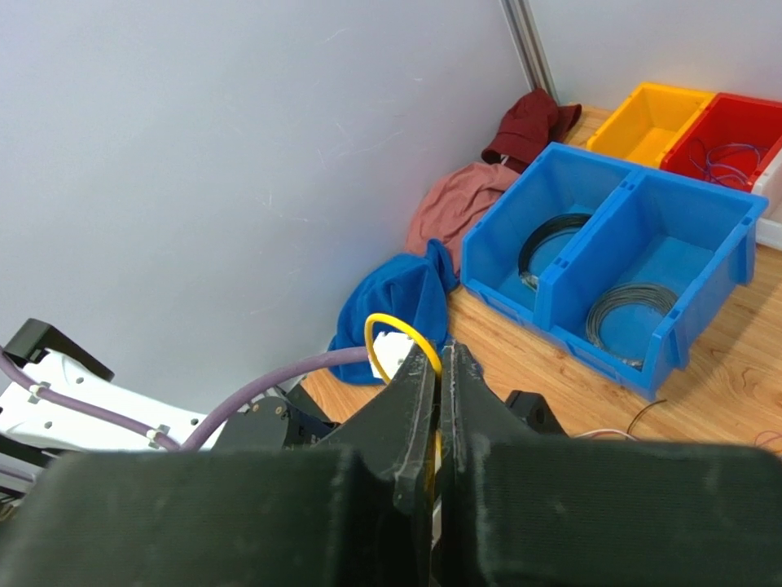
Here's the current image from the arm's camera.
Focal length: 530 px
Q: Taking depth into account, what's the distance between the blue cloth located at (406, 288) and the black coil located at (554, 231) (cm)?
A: 24.2 cm
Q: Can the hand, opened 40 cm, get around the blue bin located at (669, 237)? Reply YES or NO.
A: YES
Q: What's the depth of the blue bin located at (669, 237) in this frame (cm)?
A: 71.2 cm
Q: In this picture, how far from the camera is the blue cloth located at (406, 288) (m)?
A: 0.789 m
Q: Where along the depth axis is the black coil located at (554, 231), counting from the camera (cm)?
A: 80.4 cm
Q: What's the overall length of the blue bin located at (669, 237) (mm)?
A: 251 mm
